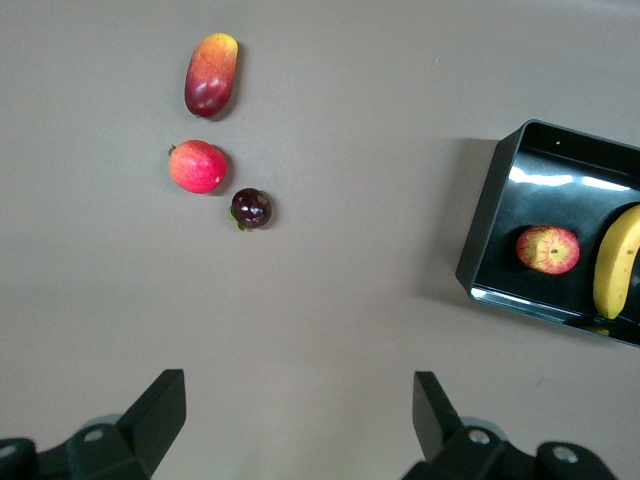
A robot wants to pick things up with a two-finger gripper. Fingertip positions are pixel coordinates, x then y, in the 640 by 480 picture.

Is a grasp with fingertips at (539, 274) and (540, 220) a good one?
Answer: Yes

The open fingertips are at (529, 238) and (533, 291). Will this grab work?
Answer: No

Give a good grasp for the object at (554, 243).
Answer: [[534, 276], [554, 219]]

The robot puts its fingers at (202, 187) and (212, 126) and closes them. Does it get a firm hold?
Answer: No

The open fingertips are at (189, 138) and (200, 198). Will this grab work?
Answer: Yes

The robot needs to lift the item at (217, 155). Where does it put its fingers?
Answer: [[195, 197], [204, 136]]

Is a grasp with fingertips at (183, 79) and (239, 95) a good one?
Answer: Yes

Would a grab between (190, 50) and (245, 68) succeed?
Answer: Yes

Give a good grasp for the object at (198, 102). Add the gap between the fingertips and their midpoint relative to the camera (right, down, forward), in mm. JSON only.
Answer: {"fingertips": [[188, 60], [239, 92]], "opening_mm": 89, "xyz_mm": [-160, -247, 566]}

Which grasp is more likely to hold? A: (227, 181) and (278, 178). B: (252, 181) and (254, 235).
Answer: B

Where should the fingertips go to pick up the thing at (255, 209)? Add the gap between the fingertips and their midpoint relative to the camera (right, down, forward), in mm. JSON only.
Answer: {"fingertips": [[248, 182], [257, 234]], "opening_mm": 79, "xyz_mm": [-107, -54, 591]}

